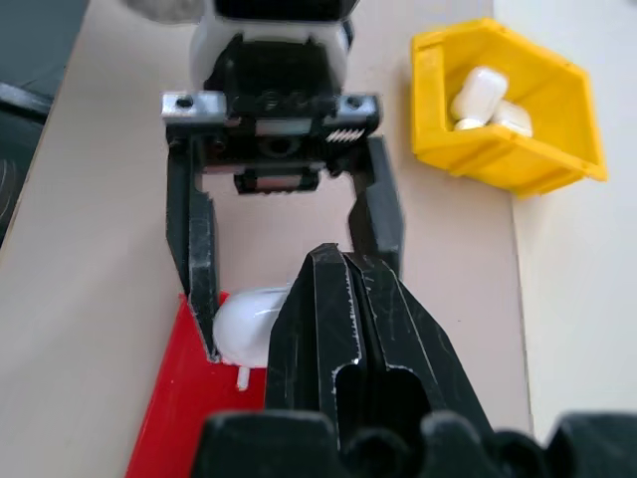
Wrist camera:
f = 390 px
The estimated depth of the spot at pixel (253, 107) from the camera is 122 mm.
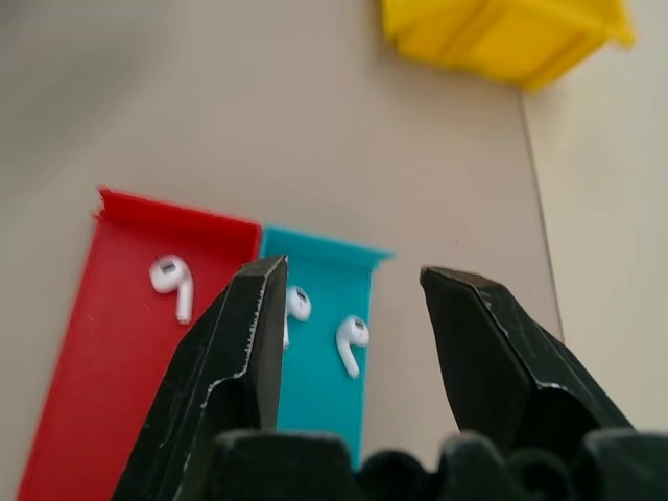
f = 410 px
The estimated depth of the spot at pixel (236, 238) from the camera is 202 mm.
